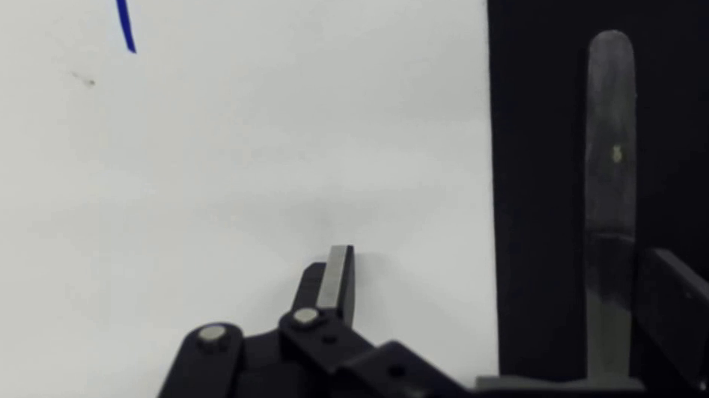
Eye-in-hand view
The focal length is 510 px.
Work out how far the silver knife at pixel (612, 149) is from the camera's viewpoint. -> I'd say 145 millimeters.
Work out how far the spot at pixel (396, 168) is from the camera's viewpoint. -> I'd say 153 millimeters.
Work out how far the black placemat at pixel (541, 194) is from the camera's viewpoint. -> I'd say 150 millimeters.
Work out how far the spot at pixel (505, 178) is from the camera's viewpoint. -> I'd say 150 millimeters.
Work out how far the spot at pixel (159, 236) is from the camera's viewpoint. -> I'd say 163 millimeters.
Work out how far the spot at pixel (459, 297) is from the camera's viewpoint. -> I'd say 158 millimeters.
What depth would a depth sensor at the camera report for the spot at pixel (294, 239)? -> Looks like 160 millimeters.
